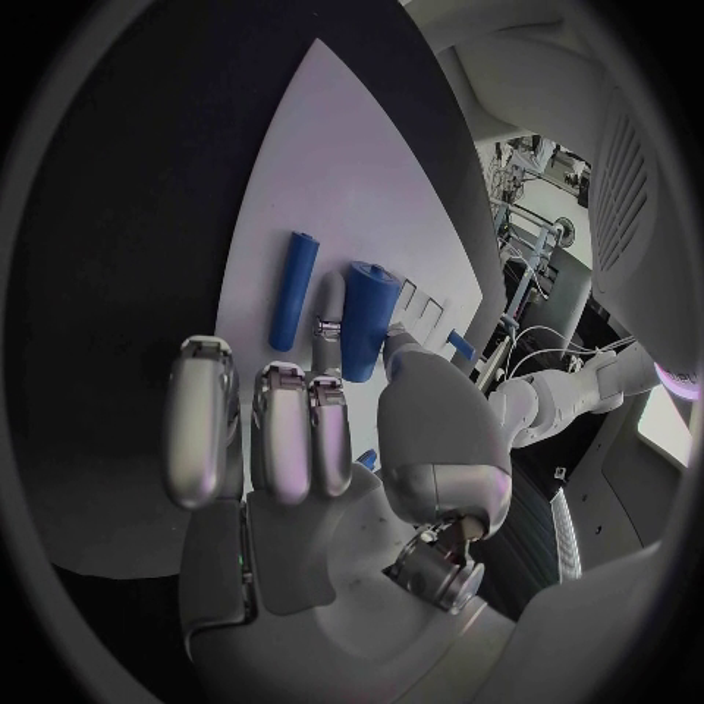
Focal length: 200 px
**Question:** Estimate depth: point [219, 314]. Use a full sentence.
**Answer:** Point [219, 314] lies at roughly 9 centimeters from the camera.

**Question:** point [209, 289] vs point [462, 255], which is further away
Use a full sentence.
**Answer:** Checking point [209, 289] against point [462, 255], the farther from the camera turns out to be point [462, 255].

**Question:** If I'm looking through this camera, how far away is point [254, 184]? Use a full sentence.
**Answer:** The camera's distance to point [254, 184] comes out to 7 centimeters.

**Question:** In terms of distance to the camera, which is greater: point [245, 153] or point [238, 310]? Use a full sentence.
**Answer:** Ranking point [245, 153] and point [238, 310] by depth, the farther comes out as point [238, 310].

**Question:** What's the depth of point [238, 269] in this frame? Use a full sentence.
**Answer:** The estimated depth of point [238, 269] from the camera is 8 centimeters.

